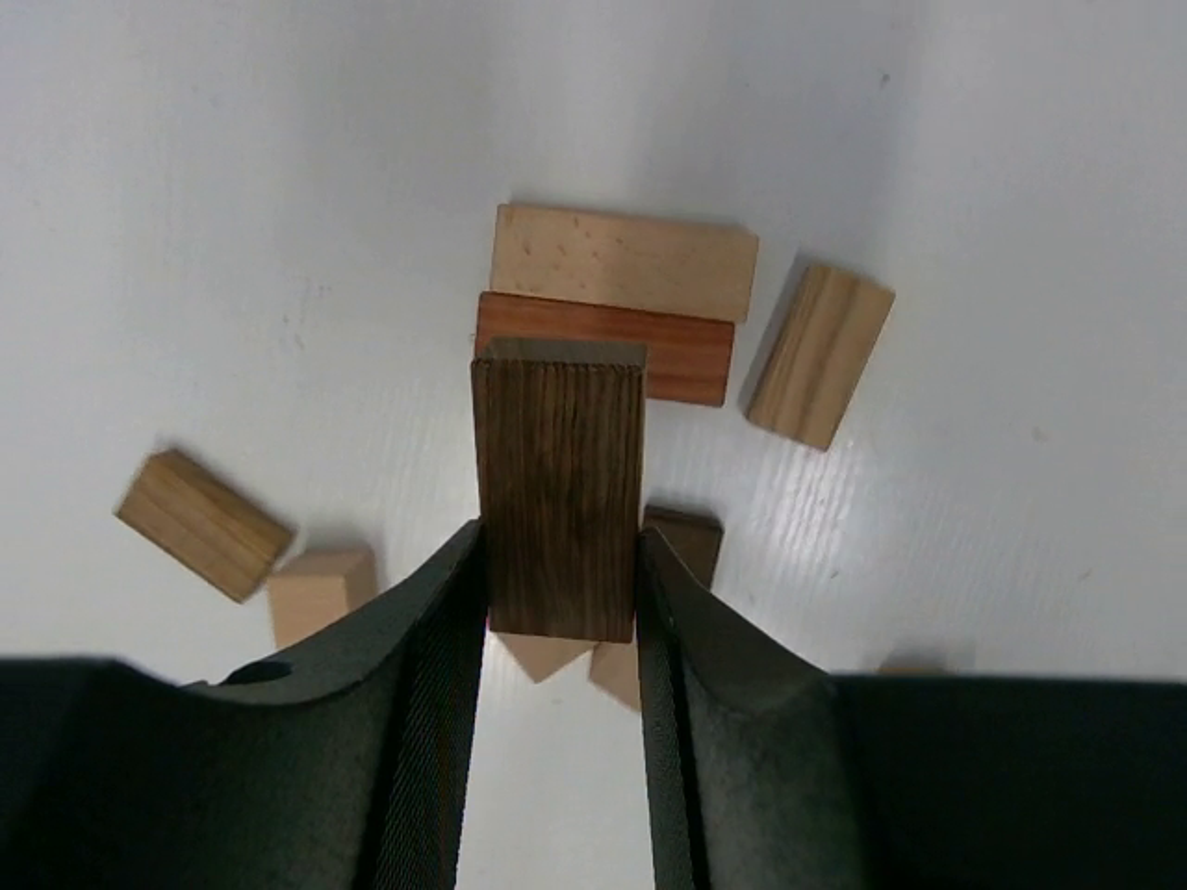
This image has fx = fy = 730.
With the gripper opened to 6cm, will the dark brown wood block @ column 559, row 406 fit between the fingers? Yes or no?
Yes
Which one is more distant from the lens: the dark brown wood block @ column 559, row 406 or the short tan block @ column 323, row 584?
The short tan block
